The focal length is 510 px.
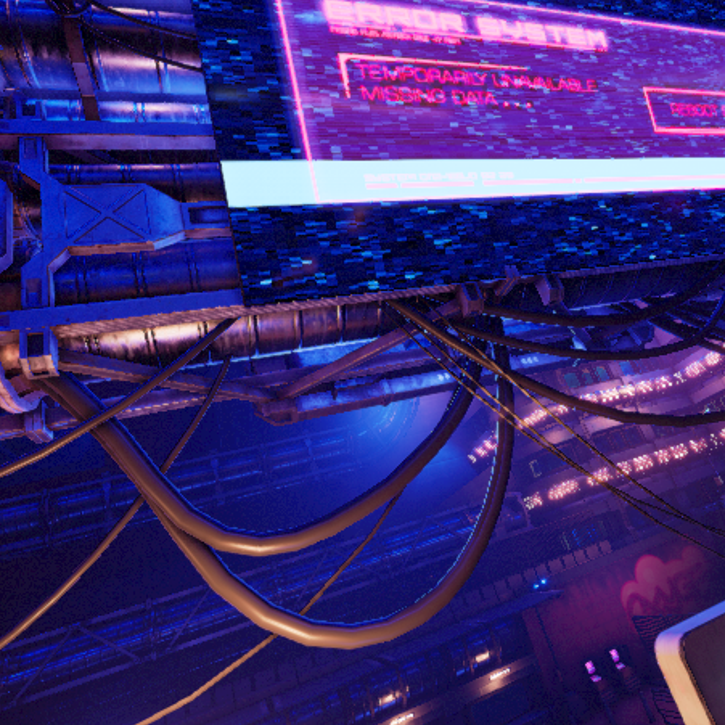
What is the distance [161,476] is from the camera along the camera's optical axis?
4779 millimetres

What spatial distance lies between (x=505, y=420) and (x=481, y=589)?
23.4m

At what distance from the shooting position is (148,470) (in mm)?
4757

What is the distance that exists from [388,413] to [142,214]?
27.4 metres

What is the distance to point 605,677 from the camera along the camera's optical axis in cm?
2443

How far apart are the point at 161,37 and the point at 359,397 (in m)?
5.00

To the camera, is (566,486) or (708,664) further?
(566,486)

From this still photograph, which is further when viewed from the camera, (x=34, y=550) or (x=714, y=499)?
(x=714, y=499)

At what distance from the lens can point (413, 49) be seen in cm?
569

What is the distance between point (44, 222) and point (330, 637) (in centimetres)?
442

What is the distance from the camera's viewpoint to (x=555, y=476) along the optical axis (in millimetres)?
30912

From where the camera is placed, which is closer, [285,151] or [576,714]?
[285,151]

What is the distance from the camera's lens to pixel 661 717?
66.5 ft

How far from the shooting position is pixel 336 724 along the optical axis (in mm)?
22815

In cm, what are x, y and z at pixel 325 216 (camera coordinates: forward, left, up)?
(510, 34, 145)

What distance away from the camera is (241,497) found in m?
29.0

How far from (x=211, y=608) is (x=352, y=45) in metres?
23.5

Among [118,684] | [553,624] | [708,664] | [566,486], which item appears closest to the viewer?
[708,664]

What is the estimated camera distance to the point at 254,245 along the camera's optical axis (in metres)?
4.88

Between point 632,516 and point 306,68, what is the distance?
107 ft

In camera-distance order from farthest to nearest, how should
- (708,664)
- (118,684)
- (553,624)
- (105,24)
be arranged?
(553,624) → (118,684) → (105,24) → (708,664)

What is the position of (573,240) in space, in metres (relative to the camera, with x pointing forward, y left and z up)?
(5.87, -2.54, 1.47)

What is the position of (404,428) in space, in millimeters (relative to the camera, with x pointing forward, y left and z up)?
(32596, -2815, -4134)
